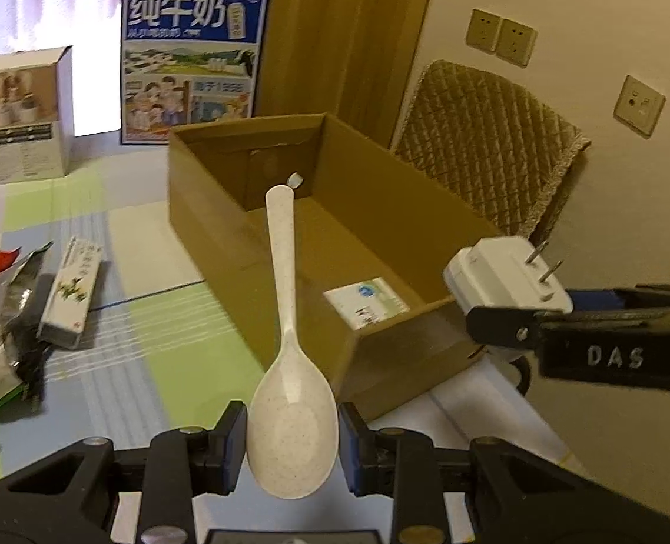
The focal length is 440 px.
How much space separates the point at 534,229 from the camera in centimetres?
77.3

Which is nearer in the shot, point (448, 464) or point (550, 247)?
point (448, 464)

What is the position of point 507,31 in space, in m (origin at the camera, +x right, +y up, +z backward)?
(0.370, 0.509, -0.780)

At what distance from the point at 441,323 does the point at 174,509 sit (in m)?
0.261

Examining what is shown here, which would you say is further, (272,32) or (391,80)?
(391,80)

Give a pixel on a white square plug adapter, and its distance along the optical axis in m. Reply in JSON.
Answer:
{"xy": [503, 279], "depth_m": 0.204}

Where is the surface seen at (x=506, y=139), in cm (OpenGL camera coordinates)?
(33.9, 26.5, -79.9)

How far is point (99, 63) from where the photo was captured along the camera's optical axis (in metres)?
1.219

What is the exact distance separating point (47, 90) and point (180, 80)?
0.212 m

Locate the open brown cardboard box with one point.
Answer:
[267, 261]

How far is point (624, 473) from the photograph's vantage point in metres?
0.738

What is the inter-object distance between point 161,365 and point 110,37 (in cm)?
134.3

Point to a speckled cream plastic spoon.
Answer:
[288,343]

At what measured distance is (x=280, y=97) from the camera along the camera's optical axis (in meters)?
0.872

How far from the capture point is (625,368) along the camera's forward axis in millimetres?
119

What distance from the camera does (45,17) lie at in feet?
3.341

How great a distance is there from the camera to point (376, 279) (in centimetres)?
46.5

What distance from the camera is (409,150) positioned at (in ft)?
3.283

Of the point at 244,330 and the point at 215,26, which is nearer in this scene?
the point at 244,330

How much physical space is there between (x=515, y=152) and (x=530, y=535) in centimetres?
84.5
